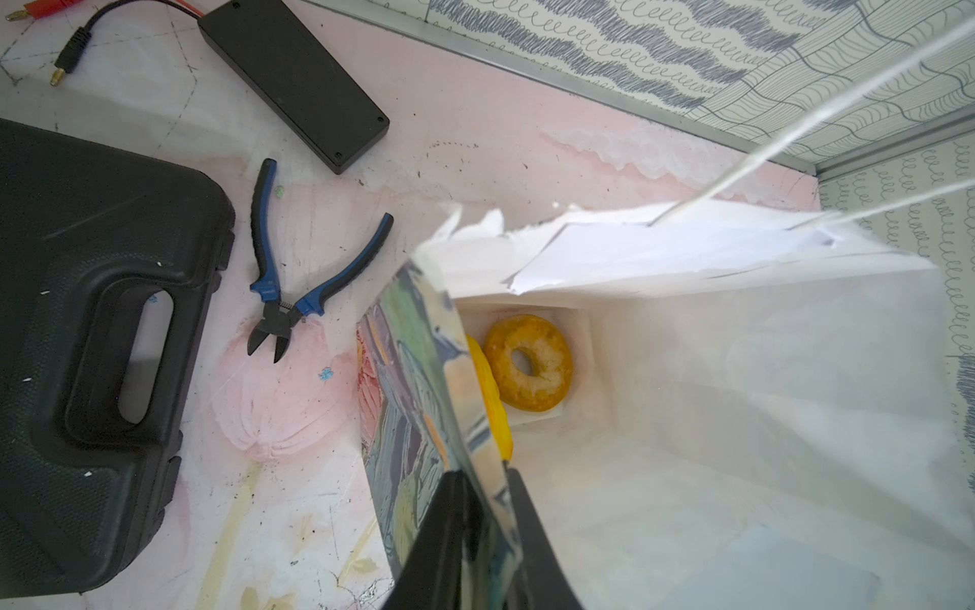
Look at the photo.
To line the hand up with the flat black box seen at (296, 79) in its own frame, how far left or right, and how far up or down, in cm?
15.5 centimetres left; 11.2 centimetres up

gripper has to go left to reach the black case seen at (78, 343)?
Yes

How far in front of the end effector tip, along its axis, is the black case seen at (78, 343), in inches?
3.8 inches

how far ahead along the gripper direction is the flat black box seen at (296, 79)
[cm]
27.3 centimetres

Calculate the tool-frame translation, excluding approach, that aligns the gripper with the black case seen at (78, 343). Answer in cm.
22.5 centimetres left; 2.0 centimetres down

